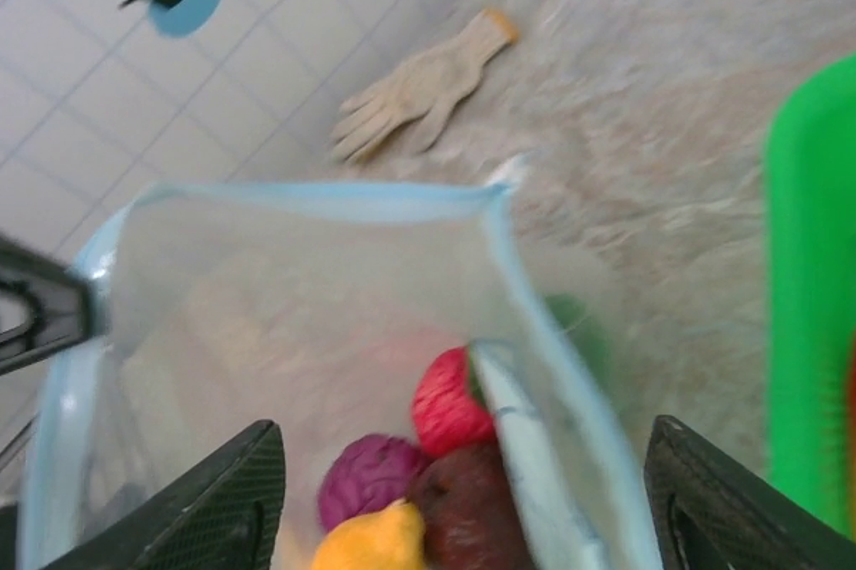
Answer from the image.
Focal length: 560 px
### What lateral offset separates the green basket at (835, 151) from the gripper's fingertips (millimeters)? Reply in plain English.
I need to move sideways to line up with the green basket at (835, 151), and the move is 199 millimeters to the right.

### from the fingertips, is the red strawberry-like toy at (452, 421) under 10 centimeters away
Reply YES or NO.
NO.

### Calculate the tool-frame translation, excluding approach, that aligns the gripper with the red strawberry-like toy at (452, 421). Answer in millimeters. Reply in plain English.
In gripper coordinates, pointing the fingers straight at the red strawberry-like toy at (452, 421) calls for a shift of 4 millimeters to the left and 155 millimeters down.

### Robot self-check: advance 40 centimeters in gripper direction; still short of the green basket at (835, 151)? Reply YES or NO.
NO.

